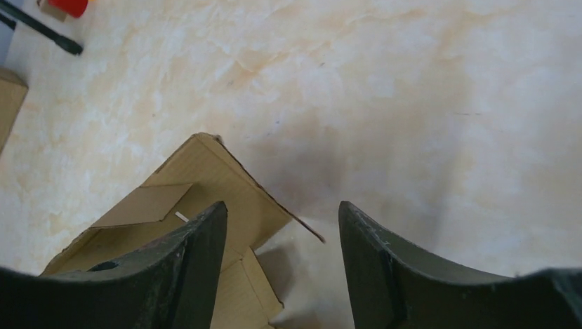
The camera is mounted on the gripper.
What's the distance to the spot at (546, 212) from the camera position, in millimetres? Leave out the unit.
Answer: 151
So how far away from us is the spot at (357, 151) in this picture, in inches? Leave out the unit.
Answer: 8.0
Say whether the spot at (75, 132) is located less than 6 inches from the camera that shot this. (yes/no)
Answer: No
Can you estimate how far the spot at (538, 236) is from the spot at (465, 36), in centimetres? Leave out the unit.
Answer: 11.9
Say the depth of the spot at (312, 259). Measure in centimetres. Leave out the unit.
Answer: 20.5
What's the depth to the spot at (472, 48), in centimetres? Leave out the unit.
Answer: 18.0
